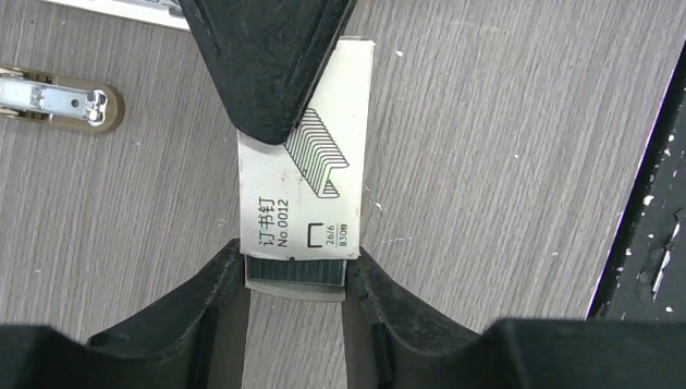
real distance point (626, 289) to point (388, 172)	5.2 in
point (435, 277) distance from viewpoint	9.8 in
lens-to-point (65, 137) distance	9.8 in
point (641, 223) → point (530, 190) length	2.2 in
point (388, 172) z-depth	9.7 in
